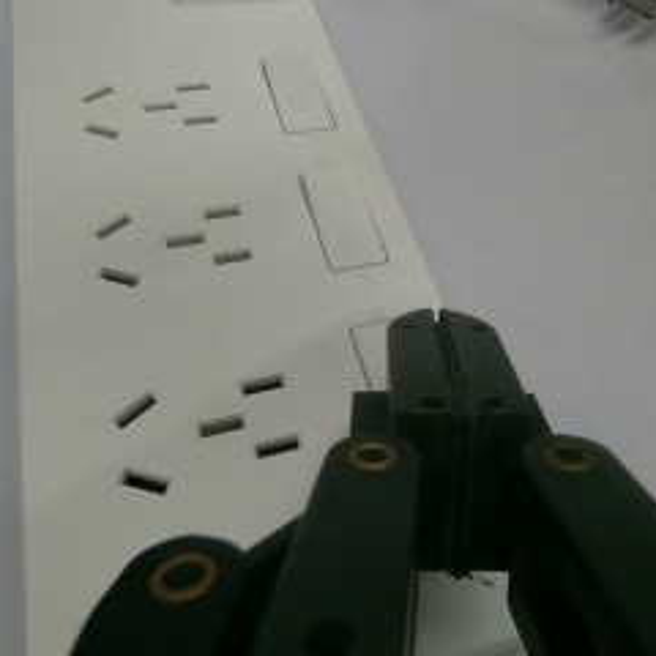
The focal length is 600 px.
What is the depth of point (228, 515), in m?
0.10
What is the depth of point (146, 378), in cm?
11.1
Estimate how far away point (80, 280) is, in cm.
12.1
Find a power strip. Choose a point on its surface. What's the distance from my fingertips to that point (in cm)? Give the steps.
Where the fingertips would meet: at (425, 367), depth ≈ 11.4 cm
Power strip: at (220, 261), depth ≈ 12.8 cm
Ahead = object depth - fingertip depth = 12.8 - 11.4 = 1.4 cm
Right of the fingertips ≈ -4.3 cm
Down from the fingertips ≈ -2.2 cm
Total distance = √(ahead² + right² + down²) = √(1.4² + (-4.3)² + (-2.2)²) = 5.0 cm
